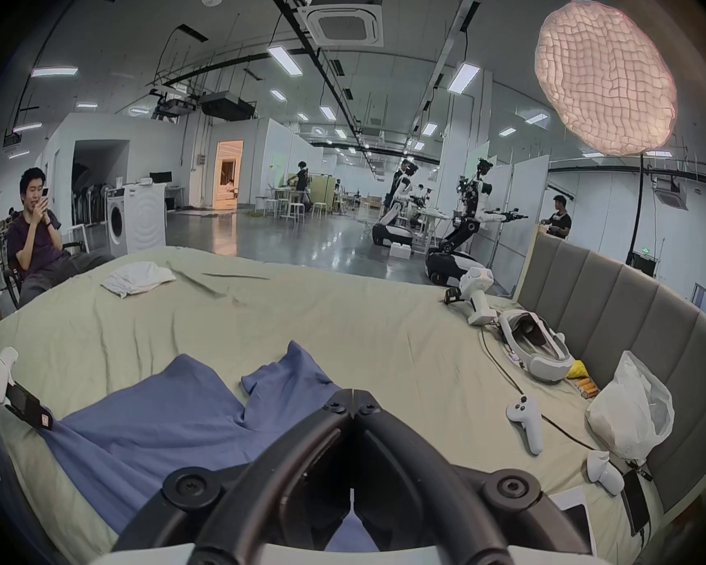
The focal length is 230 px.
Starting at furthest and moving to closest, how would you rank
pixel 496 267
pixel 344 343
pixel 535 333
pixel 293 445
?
pixel 496 267 → pixel 535 333 → pixel 344 343 → pixel 293 445

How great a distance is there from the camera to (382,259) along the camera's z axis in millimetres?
3135

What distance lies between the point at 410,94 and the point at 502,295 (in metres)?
6.113

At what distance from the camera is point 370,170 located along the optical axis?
640.2 centimetres

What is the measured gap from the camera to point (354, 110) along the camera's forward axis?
20.063ft

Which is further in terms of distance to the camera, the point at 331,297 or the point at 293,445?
the point at 331,297

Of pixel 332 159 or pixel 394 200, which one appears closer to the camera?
pixel 394 200

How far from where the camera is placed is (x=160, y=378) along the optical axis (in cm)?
29.1

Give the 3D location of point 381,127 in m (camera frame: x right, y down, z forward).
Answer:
(0.895, -4.933, 6.336)

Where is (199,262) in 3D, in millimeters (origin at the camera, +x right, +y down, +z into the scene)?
(-645, -87, 840)

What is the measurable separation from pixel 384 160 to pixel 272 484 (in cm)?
725.0

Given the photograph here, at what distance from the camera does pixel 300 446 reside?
6.1 centimetres

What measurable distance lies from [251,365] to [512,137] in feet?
25.954

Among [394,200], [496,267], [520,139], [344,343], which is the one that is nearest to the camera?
[344,343]

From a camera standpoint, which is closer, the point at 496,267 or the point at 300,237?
the point at 496,267

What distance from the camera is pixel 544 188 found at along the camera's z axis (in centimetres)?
178.1

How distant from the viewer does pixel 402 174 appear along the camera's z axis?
11.836 ft

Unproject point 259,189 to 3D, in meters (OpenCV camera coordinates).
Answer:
(-2.722, -2.726, 6.120)

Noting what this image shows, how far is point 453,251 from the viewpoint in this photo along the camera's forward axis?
2.518m

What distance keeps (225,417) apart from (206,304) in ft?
1.227

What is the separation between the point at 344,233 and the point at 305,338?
13.497 feet

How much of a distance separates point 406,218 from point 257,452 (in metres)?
4.322

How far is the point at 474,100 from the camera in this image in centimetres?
414.1
